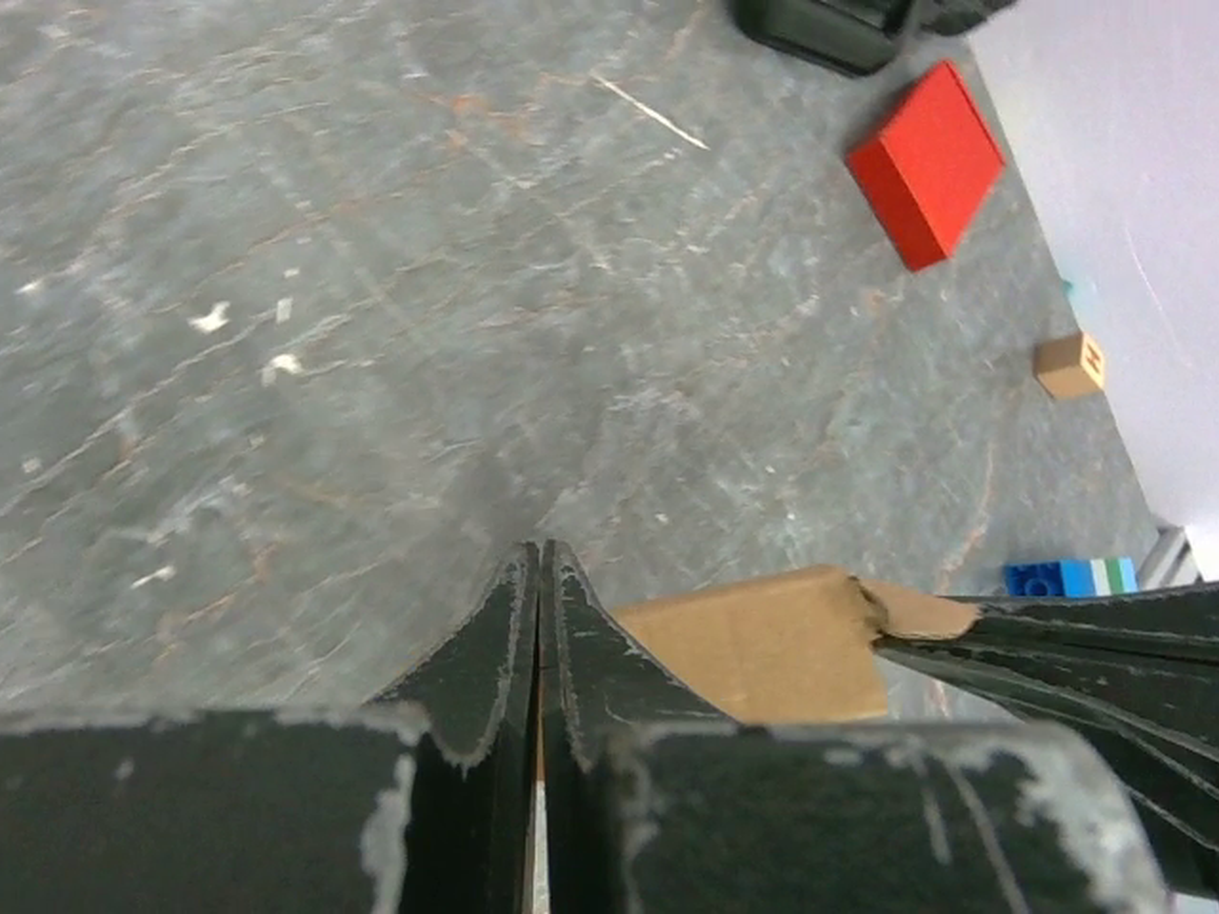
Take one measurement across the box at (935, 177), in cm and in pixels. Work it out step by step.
Physical size ≈ 8.0 cm
Opposite edges: (897, 109), (964, 228)
Apparent size = sqrt((964 - 897)^2 + (228 - 109)^2) = 137 px
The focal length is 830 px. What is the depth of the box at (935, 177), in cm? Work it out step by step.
Distance from the camera = focal length * physical size / apparent size = 830 * 8.0 / 137 = 48.5 cm
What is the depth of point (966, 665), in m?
0.155
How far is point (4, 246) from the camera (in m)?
0.217
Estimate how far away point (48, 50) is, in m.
0.232
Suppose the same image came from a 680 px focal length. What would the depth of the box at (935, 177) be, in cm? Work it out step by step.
Distance from the camera = focal length * physical size / apparent size = 680 * 8.0 / 137 = 39.7 cm
